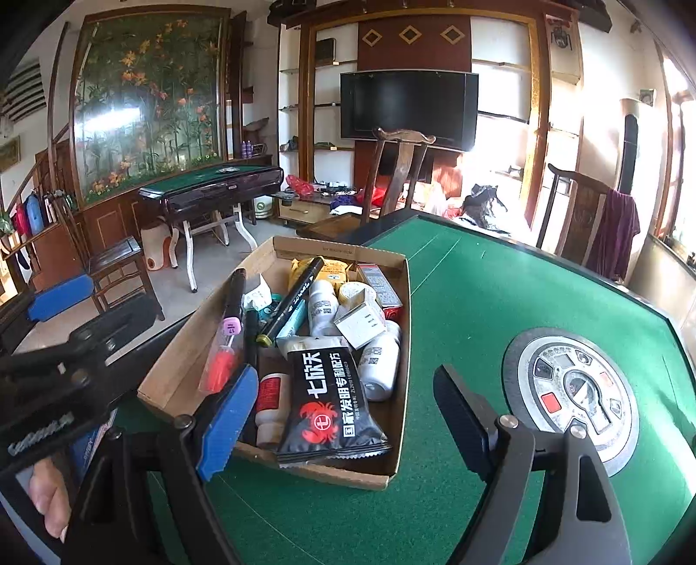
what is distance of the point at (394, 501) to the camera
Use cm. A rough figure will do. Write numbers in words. Fourteen centimetres
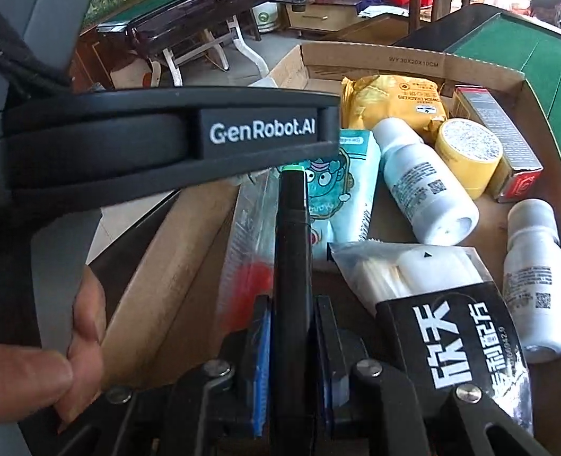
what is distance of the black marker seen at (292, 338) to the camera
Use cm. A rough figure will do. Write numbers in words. Ten centimetres
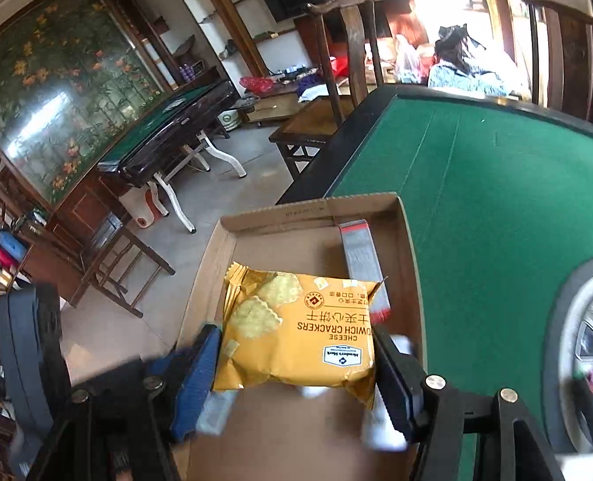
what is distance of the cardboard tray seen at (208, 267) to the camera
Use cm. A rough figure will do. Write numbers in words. Twenty-eight centimetres
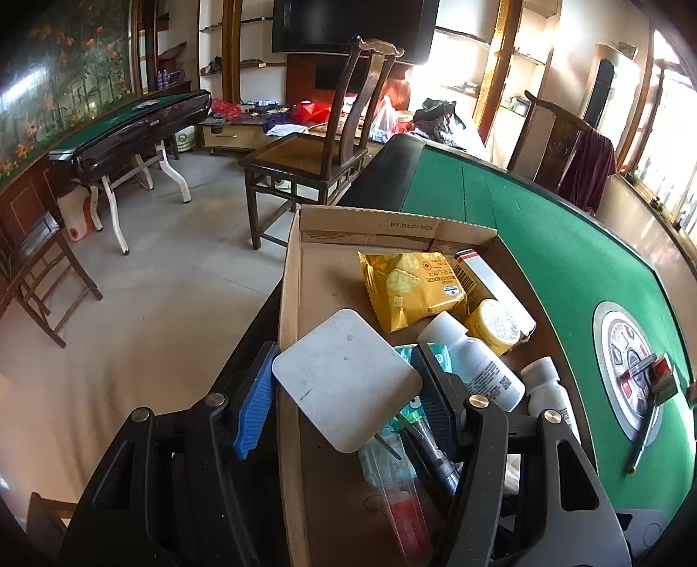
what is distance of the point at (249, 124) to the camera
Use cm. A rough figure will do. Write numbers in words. One hundred seventy-seven centimetres
